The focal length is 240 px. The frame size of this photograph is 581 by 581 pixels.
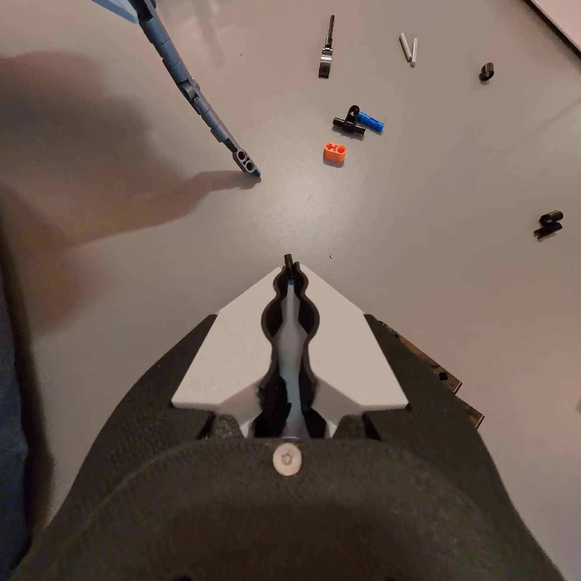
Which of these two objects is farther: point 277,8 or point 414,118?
point 277,8

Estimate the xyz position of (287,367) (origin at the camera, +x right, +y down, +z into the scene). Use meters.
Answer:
(-0.002, 0.046, 0.144)

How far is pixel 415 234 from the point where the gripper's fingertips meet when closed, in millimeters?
85

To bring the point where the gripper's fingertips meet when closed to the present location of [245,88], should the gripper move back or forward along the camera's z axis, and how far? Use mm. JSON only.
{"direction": "forward", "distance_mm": 34}

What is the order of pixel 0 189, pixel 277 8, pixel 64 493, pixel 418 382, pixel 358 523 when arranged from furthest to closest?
1. pixel 277 8
2. pixel 0 189
3. pixel 64 493
4. pixel 418 382
5. pixel 358 523

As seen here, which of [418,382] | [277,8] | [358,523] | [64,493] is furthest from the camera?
[277,8]

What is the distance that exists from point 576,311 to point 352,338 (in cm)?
16.7

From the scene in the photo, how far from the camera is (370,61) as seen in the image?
0.190m

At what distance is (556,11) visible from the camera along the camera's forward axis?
19.4 centimetres

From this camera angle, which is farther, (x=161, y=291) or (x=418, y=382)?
(x=161, y=291)

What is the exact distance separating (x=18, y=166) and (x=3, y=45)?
0.117m

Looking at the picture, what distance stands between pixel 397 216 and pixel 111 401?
21.0cm

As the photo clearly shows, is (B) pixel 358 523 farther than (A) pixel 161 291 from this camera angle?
No

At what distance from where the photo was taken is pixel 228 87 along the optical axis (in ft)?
0.614

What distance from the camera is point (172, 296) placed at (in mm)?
154

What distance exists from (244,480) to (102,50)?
1.000ft

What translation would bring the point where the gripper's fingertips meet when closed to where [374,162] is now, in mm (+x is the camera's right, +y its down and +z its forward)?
(59, -75, 20)

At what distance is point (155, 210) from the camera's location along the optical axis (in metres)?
0.166

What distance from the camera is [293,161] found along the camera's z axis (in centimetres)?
17.3

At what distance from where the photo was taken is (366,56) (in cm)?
19.1

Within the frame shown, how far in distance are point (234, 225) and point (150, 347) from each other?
0.092 m

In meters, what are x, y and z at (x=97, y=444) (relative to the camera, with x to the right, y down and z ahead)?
(-0.044, 0.035, 0.055)

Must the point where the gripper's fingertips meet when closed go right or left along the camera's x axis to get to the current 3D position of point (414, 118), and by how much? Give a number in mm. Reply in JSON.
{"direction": "right", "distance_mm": 90}

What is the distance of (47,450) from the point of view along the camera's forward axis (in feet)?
0.443

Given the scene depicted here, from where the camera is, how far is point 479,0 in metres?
0.202

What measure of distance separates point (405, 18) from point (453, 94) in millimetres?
81

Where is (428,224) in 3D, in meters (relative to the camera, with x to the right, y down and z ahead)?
(0.091, -0.043, 0.162)
